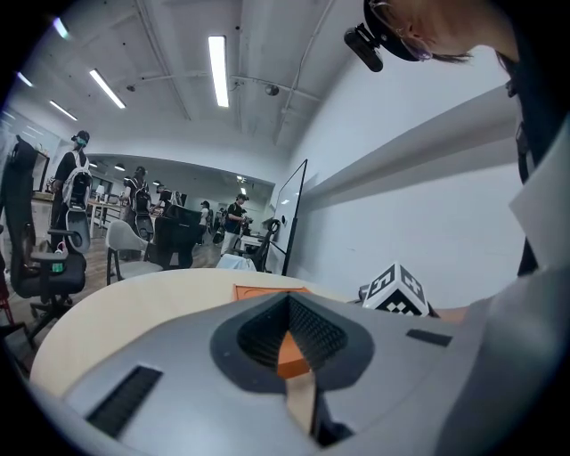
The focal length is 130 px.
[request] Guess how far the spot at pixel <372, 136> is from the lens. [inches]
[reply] 21.7 in
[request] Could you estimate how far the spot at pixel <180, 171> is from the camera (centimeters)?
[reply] 419.2 cm
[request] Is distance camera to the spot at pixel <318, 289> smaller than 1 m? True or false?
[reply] true
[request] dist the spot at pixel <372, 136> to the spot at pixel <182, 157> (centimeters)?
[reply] 372.5 cm
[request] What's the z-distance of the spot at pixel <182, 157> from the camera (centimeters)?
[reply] 251.0 cm
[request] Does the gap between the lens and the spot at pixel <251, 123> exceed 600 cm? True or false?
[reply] false
